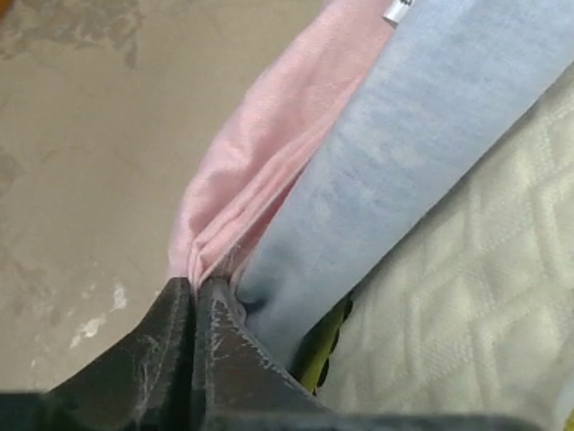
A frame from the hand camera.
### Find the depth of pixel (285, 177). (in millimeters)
146 millimeters.

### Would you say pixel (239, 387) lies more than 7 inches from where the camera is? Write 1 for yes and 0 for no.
0

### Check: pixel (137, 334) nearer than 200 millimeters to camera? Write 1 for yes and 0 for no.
1

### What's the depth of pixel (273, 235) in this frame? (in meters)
0.140 meters.

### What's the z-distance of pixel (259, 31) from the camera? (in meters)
0.603 meters.

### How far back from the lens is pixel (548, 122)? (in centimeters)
12.9 centimeters.

